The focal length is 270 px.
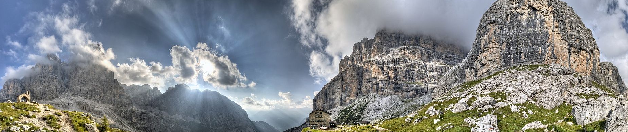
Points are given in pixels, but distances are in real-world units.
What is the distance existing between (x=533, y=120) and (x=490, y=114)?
8.41m

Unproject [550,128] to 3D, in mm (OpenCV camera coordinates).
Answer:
(46768, 12394, 53473)

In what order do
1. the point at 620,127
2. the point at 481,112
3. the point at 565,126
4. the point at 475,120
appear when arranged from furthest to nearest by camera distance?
the point at 481,112
the point at 475,120
the point at 565,126
the point at 620,127

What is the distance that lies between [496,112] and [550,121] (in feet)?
51.1

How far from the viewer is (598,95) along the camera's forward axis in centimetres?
7863

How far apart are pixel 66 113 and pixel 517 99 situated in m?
128

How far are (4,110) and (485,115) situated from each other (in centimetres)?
12169

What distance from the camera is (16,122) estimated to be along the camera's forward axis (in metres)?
59.5

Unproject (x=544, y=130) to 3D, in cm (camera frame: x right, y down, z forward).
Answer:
(4520, 1255, 5300)

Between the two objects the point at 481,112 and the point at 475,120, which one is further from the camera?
the point at 481,112

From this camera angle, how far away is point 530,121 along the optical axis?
198 feet

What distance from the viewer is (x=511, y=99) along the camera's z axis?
78.6m

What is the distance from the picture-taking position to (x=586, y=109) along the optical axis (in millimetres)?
52042

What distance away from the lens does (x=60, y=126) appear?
218ft

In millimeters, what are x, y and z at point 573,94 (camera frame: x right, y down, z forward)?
(75383, 8300, 78291)

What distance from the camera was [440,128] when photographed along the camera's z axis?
216ft

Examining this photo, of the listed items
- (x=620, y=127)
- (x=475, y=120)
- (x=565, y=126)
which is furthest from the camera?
(x=475, y=120)

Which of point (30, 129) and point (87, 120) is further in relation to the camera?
point (87, 120)

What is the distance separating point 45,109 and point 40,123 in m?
20.2

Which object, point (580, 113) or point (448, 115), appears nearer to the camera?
point (580, 113)

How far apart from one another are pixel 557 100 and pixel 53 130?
127m

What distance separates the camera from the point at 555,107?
2859 inches

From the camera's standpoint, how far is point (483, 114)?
7234 centimetres
